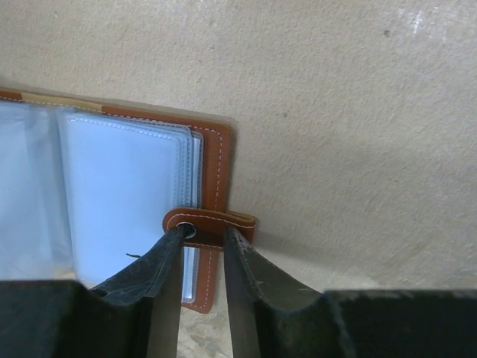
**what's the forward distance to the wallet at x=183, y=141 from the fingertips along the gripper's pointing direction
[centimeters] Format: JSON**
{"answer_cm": 2.5}

